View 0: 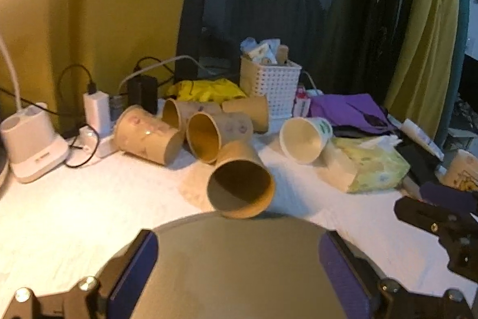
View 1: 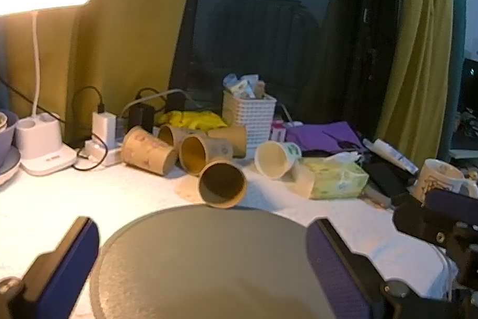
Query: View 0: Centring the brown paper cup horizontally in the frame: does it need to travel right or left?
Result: Right
